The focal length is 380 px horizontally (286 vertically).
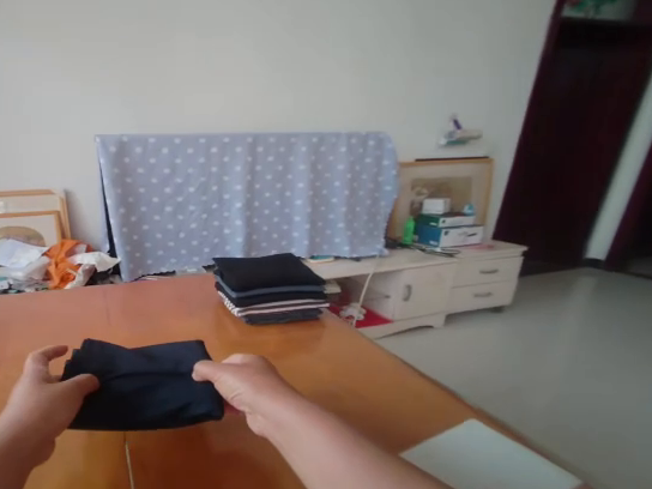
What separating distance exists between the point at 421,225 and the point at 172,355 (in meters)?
2.093

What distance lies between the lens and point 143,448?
16.60 inches

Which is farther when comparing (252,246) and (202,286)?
(252,246)

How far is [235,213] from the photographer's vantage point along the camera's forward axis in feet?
5.107

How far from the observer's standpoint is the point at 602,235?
12.125 ft

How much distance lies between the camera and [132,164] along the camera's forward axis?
123.7 centimetres

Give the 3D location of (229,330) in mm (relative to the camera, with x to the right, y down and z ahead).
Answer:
(-177, 216, 715)

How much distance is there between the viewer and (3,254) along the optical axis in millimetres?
1223

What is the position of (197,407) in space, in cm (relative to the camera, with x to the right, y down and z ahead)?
(-12.8, 22.5, 38.5)

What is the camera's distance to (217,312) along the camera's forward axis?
0.791m

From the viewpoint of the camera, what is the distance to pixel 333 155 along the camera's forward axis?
5.843ft

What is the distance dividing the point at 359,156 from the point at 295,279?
4.132 feet

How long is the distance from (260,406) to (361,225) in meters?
1.730

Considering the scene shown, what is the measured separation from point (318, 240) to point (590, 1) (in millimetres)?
2271

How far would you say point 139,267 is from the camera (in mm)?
1406

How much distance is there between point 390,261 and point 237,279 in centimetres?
140.7

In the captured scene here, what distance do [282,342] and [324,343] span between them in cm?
7.0

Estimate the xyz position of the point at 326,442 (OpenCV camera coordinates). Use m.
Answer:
(-0.003, 0.197, 0.317)

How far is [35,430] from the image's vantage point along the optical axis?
25.9 cm
